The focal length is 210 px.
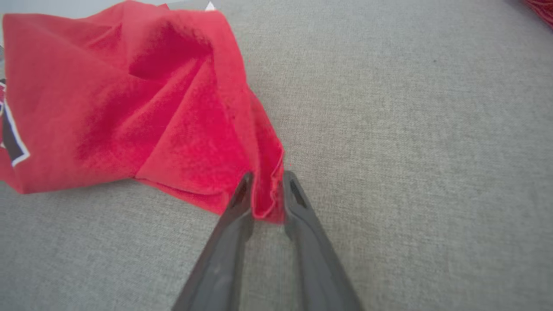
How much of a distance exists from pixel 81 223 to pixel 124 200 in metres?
0.024

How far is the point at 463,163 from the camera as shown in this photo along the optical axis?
3.68 inches

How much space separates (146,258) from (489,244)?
13.9cm

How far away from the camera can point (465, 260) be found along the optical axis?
75 mm

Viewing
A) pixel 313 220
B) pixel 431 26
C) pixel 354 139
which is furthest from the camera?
pixel 431 26

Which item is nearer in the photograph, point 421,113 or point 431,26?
point 421,113

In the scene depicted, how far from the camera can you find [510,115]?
4.08 inches

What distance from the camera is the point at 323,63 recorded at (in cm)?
13.5

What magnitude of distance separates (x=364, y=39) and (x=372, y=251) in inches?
5.32

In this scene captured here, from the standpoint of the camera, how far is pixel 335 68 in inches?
5.16

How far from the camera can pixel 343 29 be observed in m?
0.153

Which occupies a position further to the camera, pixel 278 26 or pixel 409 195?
pixel 278 26

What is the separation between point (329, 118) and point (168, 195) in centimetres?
9.2

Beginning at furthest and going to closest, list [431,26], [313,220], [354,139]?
[431,26], [354,139], [313,220]

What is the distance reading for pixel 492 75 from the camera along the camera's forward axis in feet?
0.391

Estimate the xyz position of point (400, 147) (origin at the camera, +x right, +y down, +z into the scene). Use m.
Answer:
(0.059, -0.004, 0.100)

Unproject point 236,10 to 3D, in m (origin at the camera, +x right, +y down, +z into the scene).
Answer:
(-0.034, -0.126, 0.182)

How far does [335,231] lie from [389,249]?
0.068ft

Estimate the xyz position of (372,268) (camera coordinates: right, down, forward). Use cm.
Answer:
(3.6, 4.2, 7.7)

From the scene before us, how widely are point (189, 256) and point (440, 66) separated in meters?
0.173

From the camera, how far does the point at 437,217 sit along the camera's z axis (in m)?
0.083

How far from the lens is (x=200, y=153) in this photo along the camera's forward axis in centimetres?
10.9
